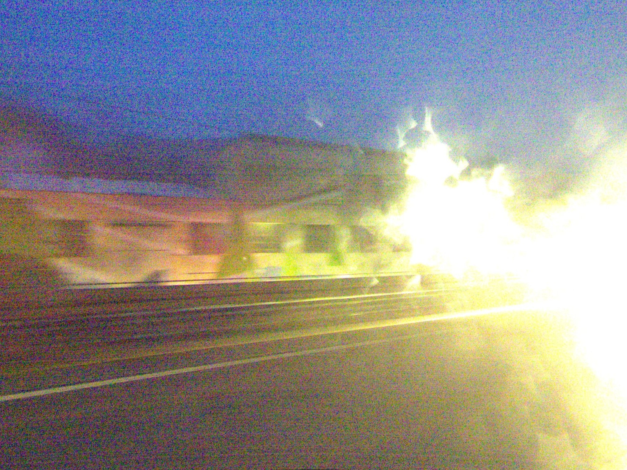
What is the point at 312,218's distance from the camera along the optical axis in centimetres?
3601

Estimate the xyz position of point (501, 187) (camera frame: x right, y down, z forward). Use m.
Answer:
(26.97, -6.61, 55.37)

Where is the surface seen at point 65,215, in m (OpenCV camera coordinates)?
(-17.58, -1.31, 27.34)

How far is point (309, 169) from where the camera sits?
3574 centimetres

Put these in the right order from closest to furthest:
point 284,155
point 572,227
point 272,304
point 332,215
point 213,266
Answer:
point 272,304 < point 213,266 < point 284,155 < point 332,215 < point 572,227

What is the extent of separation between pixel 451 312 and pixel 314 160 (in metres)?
28.9

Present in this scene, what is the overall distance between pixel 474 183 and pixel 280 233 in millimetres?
34042

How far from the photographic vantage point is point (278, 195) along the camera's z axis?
34.5m

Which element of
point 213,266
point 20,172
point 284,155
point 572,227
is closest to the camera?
point 213,266

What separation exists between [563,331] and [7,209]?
103 ft

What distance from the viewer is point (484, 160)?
56450 millimetres

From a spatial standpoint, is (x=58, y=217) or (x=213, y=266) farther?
(x=213, y=266)

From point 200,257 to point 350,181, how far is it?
52.2 feet

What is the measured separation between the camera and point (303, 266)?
35.7 meters

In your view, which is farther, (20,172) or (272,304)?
(20,172)

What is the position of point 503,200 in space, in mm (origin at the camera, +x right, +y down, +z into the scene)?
(27333, -4739, 55474)

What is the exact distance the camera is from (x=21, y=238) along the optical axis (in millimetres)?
26203

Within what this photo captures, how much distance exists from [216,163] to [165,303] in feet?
116

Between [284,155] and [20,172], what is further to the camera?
[20,172]

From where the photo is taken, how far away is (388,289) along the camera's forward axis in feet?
24.9

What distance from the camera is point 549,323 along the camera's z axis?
7.14 m

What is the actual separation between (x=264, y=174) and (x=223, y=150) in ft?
17.8

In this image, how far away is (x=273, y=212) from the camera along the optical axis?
3430 cm
